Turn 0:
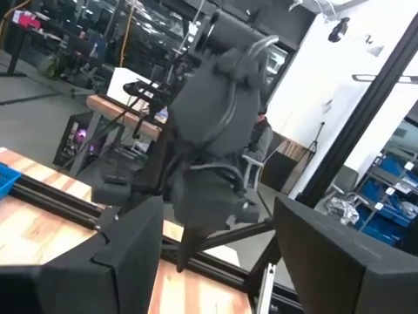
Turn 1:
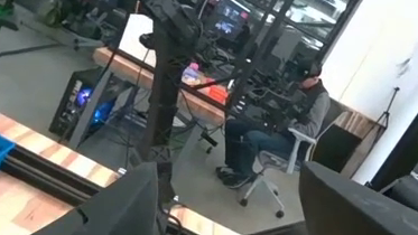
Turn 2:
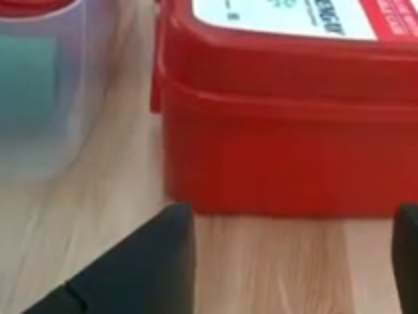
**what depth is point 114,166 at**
Somewhere near 29 cm.

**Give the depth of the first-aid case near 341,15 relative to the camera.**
I'd say 24 cm.

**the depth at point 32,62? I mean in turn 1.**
Depth: 363 cm.

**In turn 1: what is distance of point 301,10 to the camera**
Somewhere near 458 cm.

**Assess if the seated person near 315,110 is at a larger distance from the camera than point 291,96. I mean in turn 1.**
Yep

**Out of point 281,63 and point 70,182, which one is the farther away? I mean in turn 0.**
I think point 281,63.

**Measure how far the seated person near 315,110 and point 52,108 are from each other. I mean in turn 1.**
Looks like 209 cm.

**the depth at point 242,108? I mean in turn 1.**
About 221 cm from the camera.

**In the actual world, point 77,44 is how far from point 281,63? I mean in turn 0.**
Roughly 307 cm.

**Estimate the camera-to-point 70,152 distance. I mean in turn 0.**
Maybe 241 cm.

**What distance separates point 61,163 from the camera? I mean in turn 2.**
29 cm, roughly.

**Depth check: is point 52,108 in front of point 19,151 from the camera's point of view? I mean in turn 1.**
Nope

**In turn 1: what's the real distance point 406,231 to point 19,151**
Roughly 76 cm.

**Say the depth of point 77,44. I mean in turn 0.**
Roughly 389 cm from the viewpoint.

